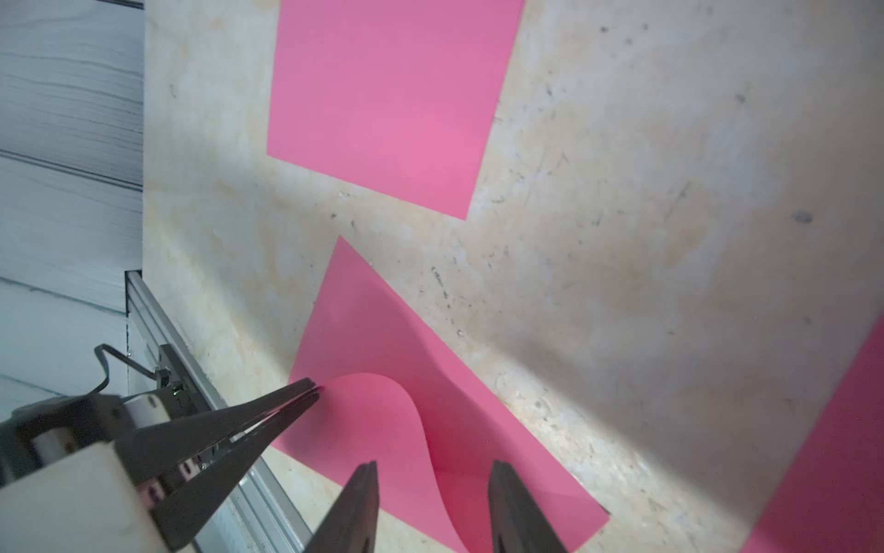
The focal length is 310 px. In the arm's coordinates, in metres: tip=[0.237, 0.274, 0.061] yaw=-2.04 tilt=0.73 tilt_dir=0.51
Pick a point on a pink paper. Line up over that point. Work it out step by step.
Pink paper: pixel (406, 409)
Where the gripper would land: (506, 409)
Gap right in the picture ~ -0.048 m
Gap up in the picture ~ -0.010 m
Picture right, in the arm's axes = (cos(yaw), sin(yaw)) = (cos(-2.04), sin(-2.04)) = (-0.452, -0.892)
Picture up, in the arm's axes = (-sin(yaw), cos(yaw)) = (0.892, -0.452)
Move = gap right * picture right + gap up * picture up = -0.048 * (-0.452, -0.892) + (-0.010) * (0.892, -0.452) = (0.013, 0.047) m
Target = tip + move = (0.237, 0.274) + (0.013, 0.047) = (0.250, 0.321) m
Distance to move = sqrt(0.013**2 + 0.047**2) = 0.049 m
Lined up before the move (within 0.02 m)? 0.049 >= 0.02, so no
